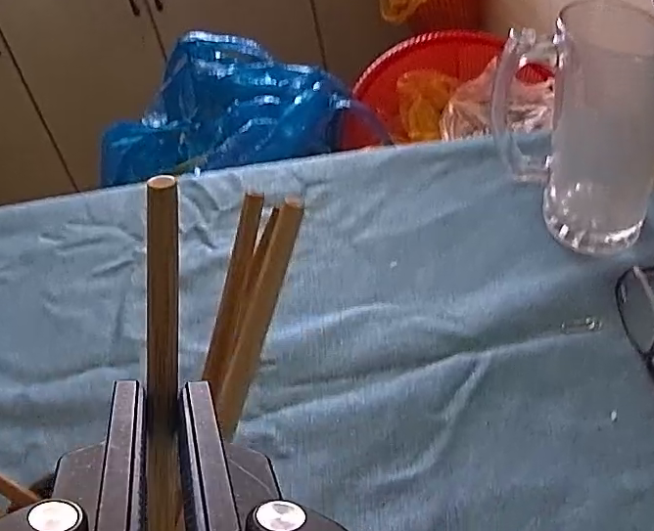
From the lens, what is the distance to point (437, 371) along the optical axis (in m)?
0.343

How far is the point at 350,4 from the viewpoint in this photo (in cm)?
127.6

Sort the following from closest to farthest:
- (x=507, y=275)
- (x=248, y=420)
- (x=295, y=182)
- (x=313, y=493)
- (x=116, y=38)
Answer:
(x=313, y=493)
(x=248, y=420)
(x=507, y=275)
(x=295, y=182)
(x=116, y=38)

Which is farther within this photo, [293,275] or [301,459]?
[293,275]

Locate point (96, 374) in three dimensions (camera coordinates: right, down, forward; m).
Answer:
(-0.145, 0.071, 0.360)

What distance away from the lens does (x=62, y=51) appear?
1.256 m

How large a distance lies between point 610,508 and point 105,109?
1.407 metres

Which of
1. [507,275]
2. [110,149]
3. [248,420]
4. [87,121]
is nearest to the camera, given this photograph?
[248,420]

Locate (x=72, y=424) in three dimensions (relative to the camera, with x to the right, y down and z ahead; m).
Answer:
(-0.150, 0.100, 0.333)

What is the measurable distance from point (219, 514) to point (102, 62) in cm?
141.0

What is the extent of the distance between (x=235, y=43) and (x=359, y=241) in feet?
1.658

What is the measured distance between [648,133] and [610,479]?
0.197 m

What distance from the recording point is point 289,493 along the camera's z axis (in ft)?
0.979

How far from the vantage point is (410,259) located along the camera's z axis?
40.7cm

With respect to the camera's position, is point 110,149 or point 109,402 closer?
point 109,402

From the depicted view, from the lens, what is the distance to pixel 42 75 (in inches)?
50.82

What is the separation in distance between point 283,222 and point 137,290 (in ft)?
0.936

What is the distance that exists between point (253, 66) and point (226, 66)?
55 millimetres

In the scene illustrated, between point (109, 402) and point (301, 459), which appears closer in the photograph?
point (301, 459)

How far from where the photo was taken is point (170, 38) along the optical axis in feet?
4.203

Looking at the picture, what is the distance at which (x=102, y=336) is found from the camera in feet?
1.252

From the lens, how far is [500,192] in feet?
1.459

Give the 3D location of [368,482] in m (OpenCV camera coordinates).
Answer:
(0.026, 0.112, 0.302)
